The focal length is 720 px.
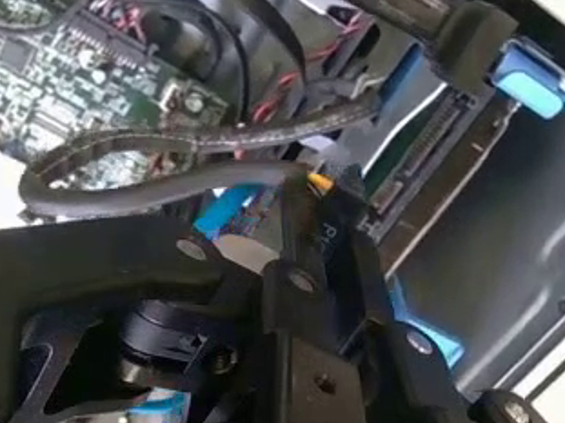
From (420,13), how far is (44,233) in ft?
0.229

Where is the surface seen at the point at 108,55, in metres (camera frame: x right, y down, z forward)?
(-0.071, -0.064, 0.302)

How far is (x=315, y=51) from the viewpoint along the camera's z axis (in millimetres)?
240

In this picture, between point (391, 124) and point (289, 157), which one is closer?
point (391, 124)

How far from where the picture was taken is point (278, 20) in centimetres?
21.5

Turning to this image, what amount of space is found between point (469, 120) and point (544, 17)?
0.029 metres

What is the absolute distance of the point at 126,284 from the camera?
9.8cm

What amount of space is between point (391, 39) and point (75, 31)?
14.0 cm

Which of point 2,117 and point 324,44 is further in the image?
point 2,117

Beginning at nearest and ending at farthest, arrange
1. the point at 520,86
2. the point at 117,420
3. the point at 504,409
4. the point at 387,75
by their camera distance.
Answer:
the point at 504,409, the point at 520,86, the point at 387,75, the point at 117,420

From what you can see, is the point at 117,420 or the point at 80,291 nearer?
the point at 80,291

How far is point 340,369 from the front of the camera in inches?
3.82

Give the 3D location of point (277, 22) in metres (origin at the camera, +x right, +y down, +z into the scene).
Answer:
(-0.002, -0.055, 0.214)

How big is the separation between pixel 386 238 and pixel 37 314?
0.123 m

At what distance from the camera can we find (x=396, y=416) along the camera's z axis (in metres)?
0.106

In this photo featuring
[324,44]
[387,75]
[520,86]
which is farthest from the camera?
[324,44]

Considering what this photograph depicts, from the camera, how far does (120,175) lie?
32.5cm

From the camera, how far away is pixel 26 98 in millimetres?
310

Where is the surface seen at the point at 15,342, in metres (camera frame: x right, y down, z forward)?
(-0.029, 0.014, 0.077)

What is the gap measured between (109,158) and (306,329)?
0.230 meters

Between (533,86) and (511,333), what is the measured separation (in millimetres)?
84

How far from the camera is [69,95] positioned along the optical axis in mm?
310

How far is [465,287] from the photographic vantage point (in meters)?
0.248
